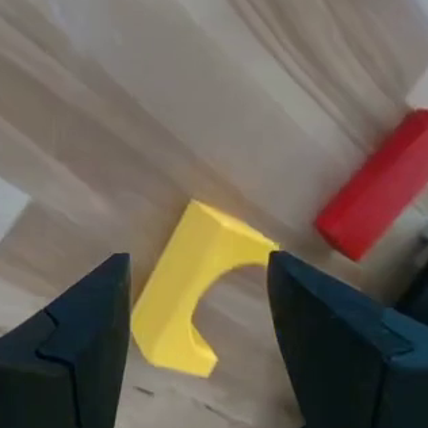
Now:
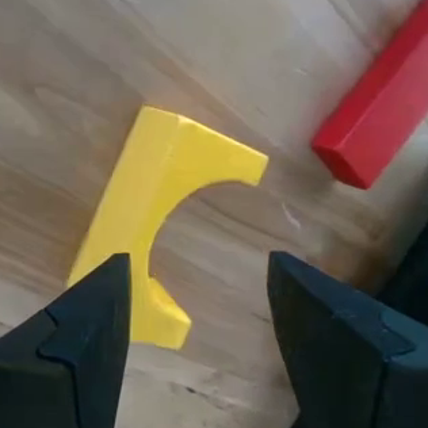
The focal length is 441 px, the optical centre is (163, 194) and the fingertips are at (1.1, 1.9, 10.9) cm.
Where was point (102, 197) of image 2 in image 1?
[156, 265]
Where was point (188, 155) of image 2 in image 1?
[224, 242]
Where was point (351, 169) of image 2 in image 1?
[346, 244]
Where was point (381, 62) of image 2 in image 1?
[373, 163]
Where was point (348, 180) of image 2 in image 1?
[344, 251]
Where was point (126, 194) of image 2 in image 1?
[174, 266]
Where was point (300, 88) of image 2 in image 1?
[306, 181]
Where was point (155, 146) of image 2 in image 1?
[198, 234]
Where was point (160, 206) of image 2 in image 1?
[202, 276]
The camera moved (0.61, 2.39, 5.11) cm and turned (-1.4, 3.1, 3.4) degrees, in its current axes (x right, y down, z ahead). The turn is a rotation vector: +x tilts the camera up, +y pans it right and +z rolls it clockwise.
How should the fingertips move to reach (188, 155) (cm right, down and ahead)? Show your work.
In image 1: (224, 242)
Lens distortion: small
Without the rotation = (224, 242) rotated by (1.4, -3.1, -3.4) degrees = (202, 228)
Disparity in y = 228 - 155 = 73 px
Pixels from centre = 228 - 194 = 34 px
Depth = (focal length · move down - pixels from centre · move ahead) / disparity = (441 · 2.39 - 34 · 5.11) / 73 = (1053.99 - 173.74) / 73 = 880.25 / 73 = 12.1 cm
Right of the camera = (x - centre x) · depth / focal length = (188 - 163) · 12.1 / 441 = 0.7 cm
Down from the camera = (y - centre y) · depth / focal length = (155 - 194) · 12.1 / 441 = -1.1 cm
From the fingertips = (right, down, depth) - fingertips = (0.7, -1.1, 12.1) - (1.1, 1.9, 10.9) = (-0.4, -3.0, 1.2) cm
Between the fingers? no
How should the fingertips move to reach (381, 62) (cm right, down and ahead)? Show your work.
In image 1: (373, 163)
Lens distortion: small
Without the rotation = (373, 163) rotated by (1.4, -3.1, -3.4) degrees = (342, 142)
Disparity in y = 142 - 62 = 80 px
Pixels from centre = 142 - 194 = -52 px
Depth = (focal length · move down - pixels from centre · move ahead) / disparity = (441 · 2.39 - (-52) · 5.11) / 80 = (1053.99 - (-265.72)) / 80 = 1319.71 / 80 = 16.5 cm
Right of the camera = (x - centre x) · depth / focal length = (381 - 163) · 16.5 / 441 = 8.2 cm
Down from the camera = (y - centre y) · depth / focal length = (62 - 194) · 16.5 / 441 = -4.9 cm
From the fingertips = (right, down, depth) - fingertips = (8.2, -4.9, 16.5) - (1.1, 1.9, 10.9) = (7.1, -6.8, 5.6) cm
Between the fingers? no
